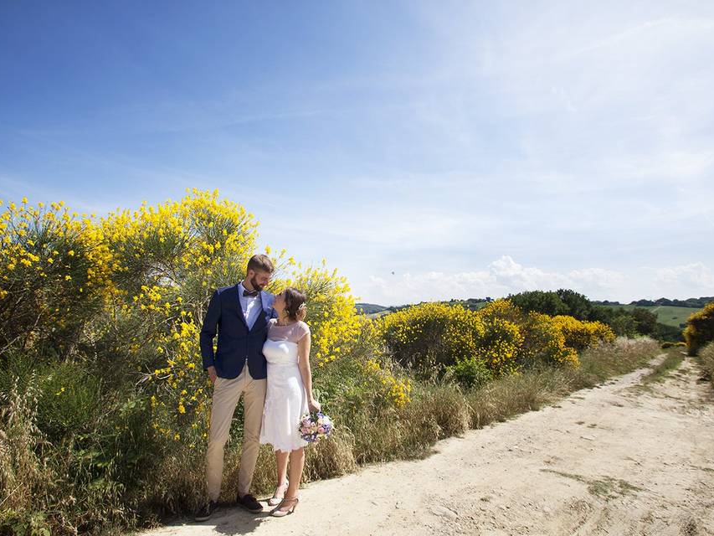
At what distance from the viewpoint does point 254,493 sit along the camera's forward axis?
3.90 meters

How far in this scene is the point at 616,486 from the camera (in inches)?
183

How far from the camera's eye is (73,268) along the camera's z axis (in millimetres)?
4820

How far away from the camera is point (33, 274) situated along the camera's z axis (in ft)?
14.6

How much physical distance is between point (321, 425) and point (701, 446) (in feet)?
22.3

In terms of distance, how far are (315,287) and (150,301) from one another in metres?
2.22

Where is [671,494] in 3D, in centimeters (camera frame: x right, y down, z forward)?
(343, 248, 455)

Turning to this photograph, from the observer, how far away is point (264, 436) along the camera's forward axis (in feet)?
11.3

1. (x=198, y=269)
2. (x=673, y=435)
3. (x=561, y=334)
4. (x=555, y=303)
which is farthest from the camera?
(x=555, y=303)

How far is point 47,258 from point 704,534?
7.14 metres

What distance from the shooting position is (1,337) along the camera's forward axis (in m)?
4.50

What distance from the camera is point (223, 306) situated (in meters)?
3.52

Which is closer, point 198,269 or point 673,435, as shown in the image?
point 198,269

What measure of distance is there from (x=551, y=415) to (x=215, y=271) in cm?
695

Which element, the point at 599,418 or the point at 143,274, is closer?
the point at 143,274

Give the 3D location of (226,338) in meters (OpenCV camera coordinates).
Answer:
(-1.13, 0.61, 3.47)

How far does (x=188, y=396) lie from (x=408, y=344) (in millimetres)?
8630

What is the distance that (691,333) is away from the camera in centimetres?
2839

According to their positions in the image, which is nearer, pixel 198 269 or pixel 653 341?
pixel 198 269

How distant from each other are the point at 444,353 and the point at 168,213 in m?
8.51

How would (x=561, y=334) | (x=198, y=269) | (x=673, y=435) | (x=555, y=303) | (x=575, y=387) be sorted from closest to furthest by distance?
(x=198, y=269)
(x=673, y=435)
(x=575, y=387)
(x=561, y=334)
(x=555, y=303)

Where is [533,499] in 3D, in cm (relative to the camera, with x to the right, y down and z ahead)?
(178, 234, 415)

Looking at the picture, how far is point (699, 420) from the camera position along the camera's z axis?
8745 mm
